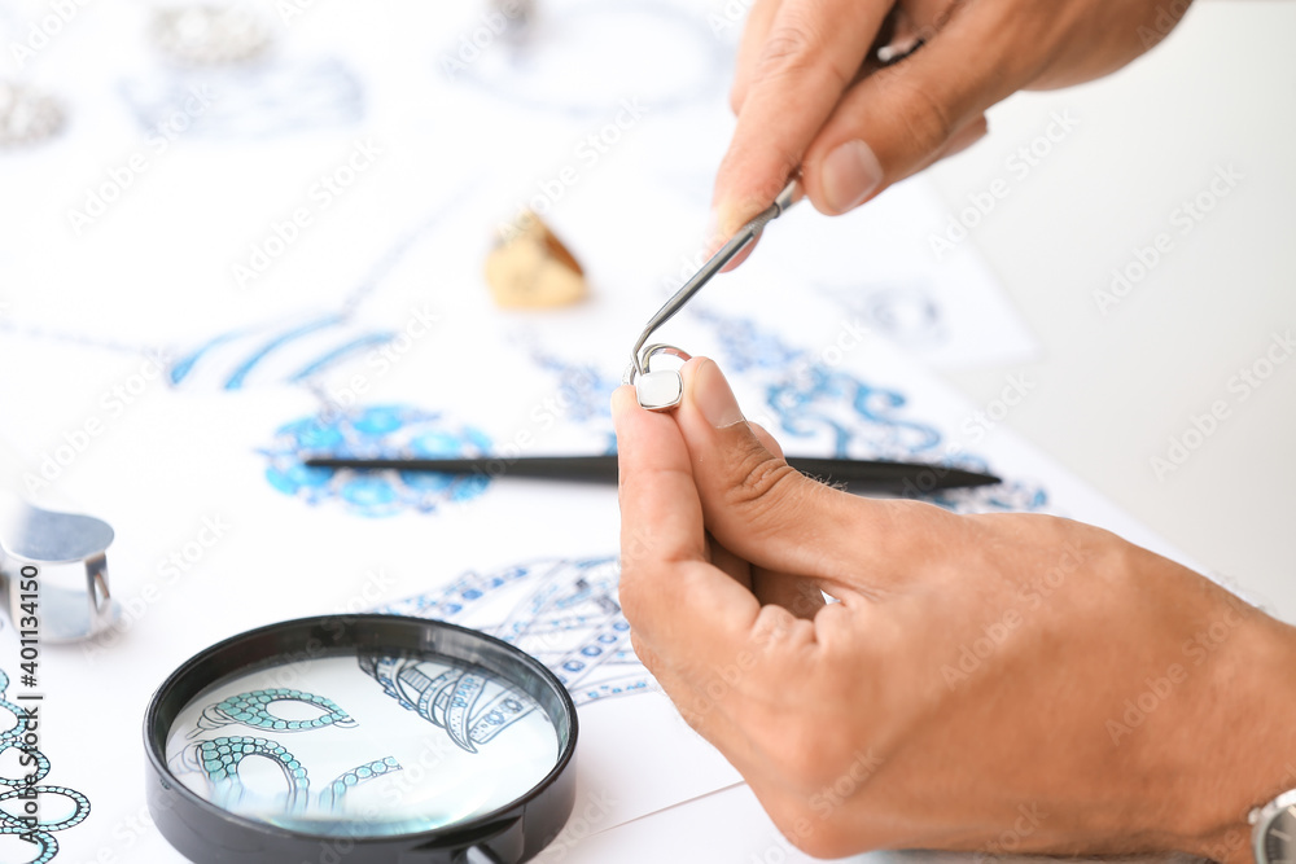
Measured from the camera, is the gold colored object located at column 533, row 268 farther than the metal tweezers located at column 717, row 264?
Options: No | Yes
Yes
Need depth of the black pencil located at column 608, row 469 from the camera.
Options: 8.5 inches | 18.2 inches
18.2 inches
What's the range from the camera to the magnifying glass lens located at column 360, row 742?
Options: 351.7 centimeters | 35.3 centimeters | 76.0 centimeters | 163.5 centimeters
35.3 centimeters
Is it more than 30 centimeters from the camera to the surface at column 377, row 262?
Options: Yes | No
Yes
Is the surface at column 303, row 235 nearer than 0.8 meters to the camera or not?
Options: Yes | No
Yes
